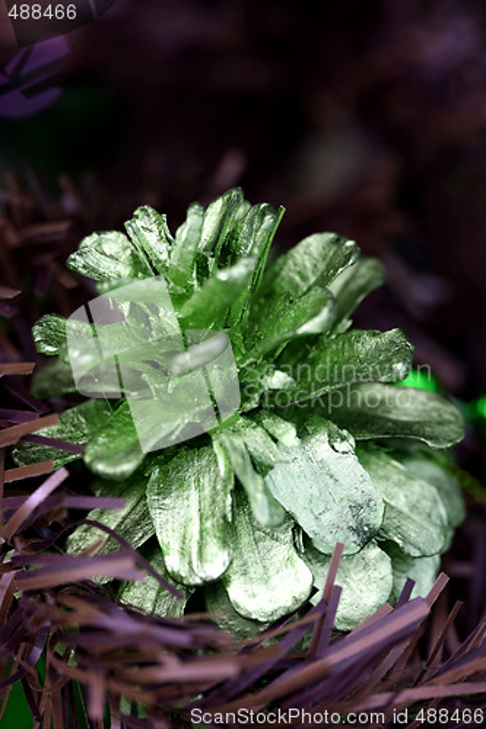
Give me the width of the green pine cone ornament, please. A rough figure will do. I'd estimate 6 centimetres.
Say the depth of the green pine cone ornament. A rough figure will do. 13 centimetres.
